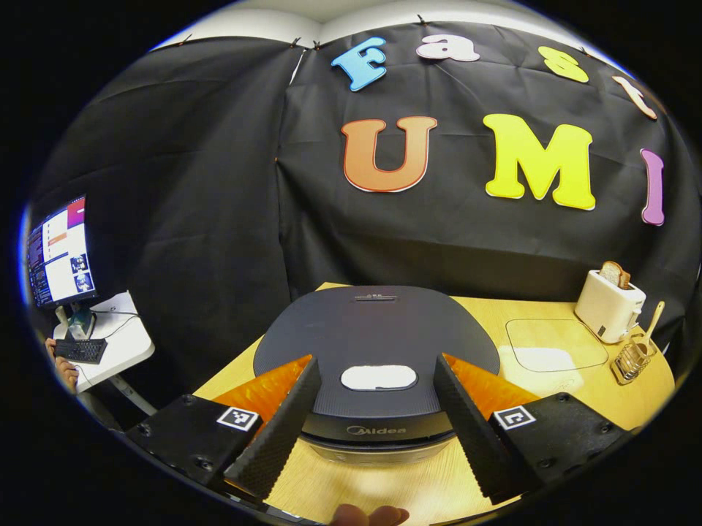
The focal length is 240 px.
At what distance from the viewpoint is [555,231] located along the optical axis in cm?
42.5

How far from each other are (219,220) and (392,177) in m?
0.604

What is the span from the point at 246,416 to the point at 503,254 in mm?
653

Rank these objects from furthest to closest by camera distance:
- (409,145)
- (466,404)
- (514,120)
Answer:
(409,145) → (514,120) → (466,404)

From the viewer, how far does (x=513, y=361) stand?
0.306 m

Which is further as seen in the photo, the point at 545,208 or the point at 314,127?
the point at 314,127

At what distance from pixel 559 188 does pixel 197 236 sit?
110.4cm

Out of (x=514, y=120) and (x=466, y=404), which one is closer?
(x=466, y=404)

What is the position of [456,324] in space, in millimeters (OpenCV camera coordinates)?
(98, 66, 194)

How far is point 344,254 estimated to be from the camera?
77.2 cm

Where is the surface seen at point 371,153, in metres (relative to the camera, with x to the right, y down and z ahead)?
(0.053, -0.395, 0.656)

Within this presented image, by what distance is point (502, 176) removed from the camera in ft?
1.533

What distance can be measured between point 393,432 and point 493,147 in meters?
0.684

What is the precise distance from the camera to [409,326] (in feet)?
0.661

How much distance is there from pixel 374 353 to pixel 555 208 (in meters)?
0.607

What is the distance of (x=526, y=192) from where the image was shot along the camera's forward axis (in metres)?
0.443

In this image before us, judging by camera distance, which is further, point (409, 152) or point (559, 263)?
point (409, 152)

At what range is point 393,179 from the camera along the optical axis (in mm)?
628

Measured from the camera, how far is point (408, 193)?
61.7 cm

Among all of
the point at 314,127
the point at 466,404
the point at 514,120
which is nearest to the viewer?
the point at 466,404

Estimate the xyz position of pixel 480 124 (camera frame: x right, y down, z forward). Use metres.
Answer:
(0.335, -0.439, 0.452)

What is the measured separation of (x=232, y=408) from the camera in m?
0.070

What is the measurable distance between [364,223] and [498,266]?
419 mm
